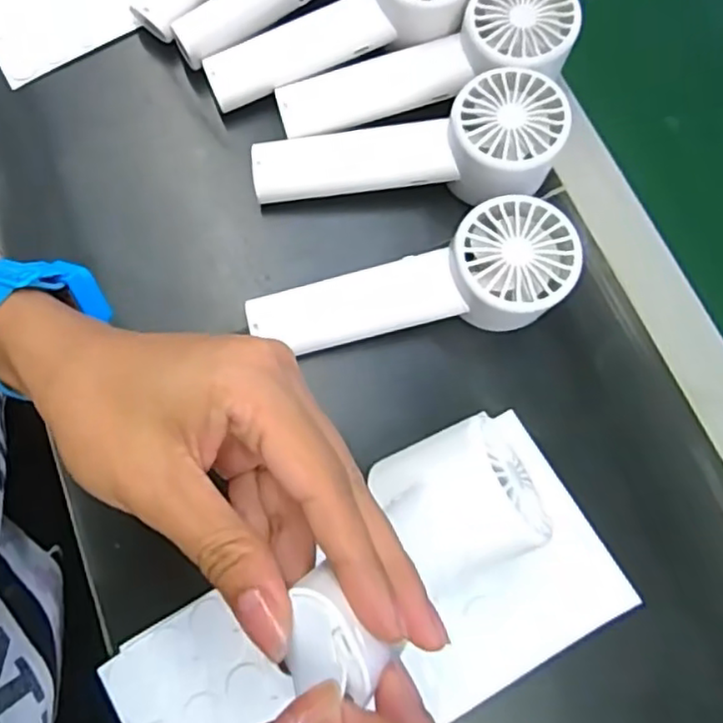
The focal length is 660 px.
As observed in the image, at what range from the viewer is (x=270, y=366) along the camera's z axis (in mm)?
190

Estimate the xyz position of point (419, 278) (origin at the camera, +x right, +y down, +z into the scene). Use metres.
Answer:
(0.027, -0.042, 0.331)

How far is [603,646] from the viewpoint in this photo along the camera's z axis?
1.119 ft

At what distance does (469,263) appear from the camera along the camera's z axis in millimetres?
306

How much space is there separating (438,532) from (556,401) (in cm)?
12.3

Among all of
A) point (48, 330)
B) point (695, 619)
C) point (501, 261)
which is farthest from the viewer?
point (695, 619)

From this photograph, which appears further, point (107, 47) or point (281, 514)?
point (107, 47)

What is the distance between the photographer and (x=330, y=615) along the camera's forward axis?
18.7 cm

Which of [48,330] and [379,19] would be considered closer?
[48,330]

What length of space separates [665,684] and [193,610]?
0.21 meters

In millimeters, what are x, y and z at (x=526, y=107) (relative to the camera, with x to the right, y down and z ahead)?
(78, -123, 317)

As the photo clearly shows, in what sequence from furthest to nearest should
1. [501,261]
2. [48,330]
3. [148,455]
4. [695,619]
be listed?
[695,619]
[501,261]
[48,330]
[148,455]

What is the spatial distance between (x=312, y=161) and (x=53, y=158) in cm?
14.9

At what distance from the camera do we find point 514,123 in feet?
1.03

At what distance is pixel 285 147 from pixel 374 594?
23.5 cm

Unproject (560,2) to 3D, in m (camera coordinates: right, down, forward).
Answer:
(0.097, -0.176, 0.318)

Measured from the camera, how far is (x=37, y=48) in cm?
34.6

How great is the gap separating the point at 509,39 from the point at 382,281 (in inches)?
5.33

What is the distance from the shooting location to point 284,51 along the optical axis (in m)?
0.34

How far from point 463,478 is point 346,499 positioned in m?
0.10

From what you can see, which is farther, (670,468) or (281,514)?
(670,468)

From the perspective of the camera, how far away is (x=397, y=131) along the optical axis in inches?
13.45

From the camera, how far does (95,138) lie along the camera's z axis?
34.8 cm
